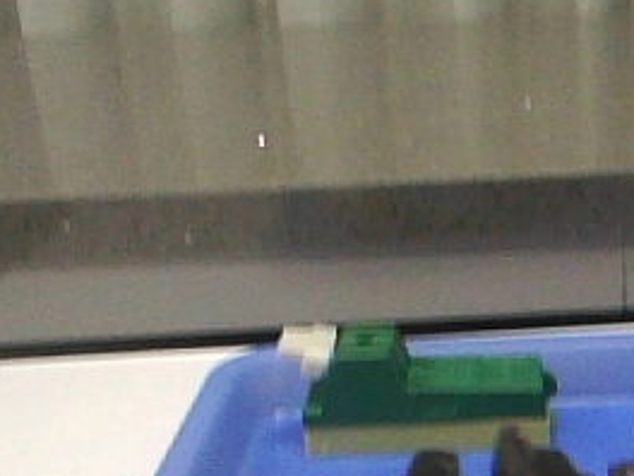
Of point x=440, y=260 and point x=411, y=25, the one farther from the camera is point x=411, y=25.
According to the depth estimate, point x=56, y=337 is 72.7 centimetres from the camera.
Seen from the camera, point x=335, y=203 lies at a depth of 67.7 centimetres.
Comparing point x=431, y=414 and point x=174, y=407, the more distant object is point x=174, y=407.
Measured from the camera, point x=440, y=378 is 55.8 centimetres away.
